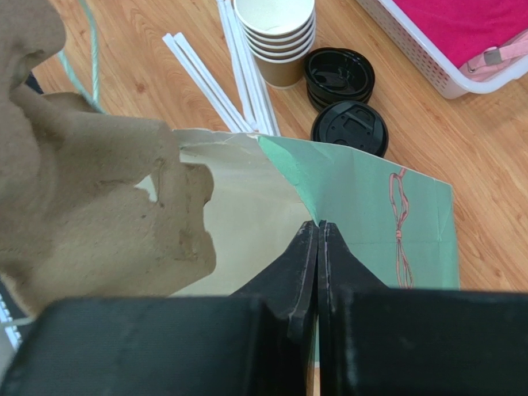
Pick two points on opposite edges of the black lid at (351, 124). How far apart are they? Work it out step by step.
Actual size ~ 8.1 cm
Opposite edges: (317, 117), (387, 133)
Size in pixels = sqrt((387 - 317)**2 + (133 - 117)**2) = 72 px
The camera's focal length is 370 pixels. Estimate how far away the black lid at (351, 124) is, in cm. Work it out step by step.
Depth = focal length * actual size / size in pixels = 370 * 8.1 / 72 = 41.6 cm
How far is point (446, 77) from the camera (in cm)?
47.0
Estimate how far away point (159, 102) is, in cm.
52.4
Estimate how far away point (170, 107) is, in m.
0.523
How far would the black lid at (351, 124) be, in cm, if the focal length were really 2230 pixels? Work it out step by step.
Depth = focal length * actual size / size in pixels = 2230 * 8.1 / 72 = 250.9 cm
